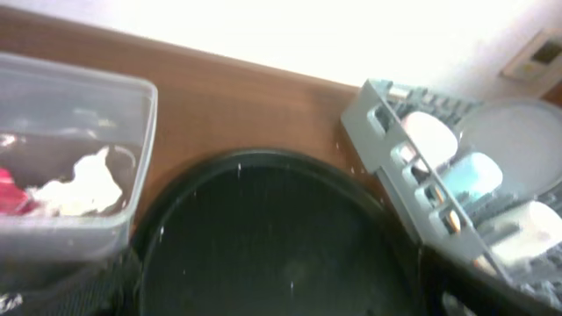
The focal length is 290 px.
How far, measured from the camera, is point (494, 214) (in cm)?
46.7

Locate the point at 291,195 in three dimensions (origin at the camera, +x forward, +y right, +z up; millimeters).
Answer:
(410, 15, -52)

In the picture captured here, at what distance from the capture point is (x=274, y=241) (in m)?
0.35

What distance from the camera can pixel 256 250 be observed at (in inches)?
13.13

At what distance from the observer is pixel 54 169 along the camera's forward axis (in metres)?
0.32

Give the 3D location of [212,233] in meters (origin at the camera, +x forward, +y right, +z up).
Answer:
(0.329, -0.079, -0.087)

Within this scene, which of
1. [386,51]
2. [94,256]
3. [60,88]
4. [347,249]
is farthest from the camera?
[386,51]

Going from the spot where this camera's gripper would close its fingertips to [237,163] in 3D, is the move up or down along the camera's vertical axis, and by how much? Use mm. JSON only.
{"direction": "up", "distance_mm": 27}

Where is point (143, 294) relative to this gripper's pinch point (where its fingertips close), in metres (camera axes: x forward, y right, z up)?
(0.169, -0.128, -0.093)

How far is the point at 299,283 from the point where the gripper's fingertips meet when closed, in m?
0.25

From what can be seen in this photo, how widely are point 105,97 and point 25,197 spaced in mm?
127

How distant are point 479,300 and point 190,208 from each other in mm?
317

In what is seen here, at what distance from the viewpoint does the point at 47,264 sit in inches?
9.99

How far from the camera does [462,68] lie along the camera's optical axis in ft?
2.45

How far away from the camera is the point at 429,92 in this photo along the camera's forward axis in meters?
0.60

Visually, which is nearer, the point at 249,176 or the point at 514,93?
the point at 249,176

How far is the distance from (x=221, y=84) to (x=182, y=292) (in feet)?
1.24

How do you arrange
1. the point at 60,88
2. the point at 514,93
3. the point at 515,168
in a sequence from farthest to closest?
the point at 514,93 > the point at 515,168 > the point at 60,88

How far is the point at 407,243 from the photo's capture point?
0.40 m

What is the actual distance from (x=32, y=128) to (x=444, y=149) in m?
0.58

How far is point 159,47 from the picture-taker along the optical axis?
556 millimetres

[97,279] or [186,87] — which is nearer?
[97,279]

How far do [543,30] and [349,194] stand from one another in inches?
27.59

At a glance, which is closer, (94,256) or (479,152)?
(94,256)

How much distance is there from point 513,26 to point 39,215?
960 millimetres

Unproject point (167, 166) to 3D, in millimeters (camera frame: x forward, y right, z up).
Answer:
(374, -150, -10)

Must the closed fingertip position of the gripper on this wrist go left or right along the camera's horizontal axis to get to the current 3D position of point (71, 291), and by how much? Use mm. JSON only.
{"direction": "left", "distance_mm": 48}
